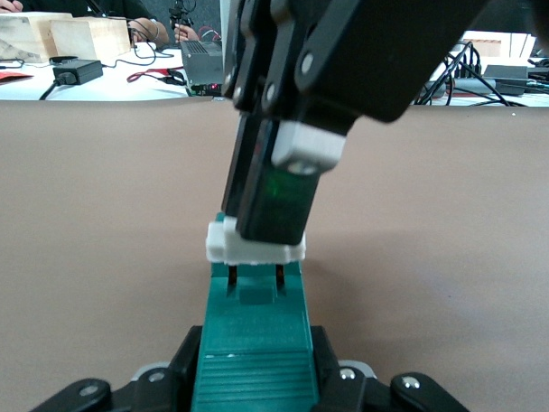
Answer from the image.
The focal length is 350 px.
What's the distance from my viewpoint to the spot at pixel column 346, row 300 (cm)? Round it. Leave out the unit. 19
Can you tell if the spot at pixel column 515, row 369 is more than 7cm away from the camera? Yes
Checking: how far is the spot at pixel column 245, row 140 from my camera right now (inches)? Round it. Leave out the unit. 6
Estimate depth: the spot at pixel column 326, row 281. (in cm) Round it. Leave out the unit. 21
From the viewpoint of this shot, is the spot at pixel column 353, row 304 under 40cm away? Yes
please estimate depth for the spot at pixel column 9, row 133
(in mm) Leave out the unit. 413
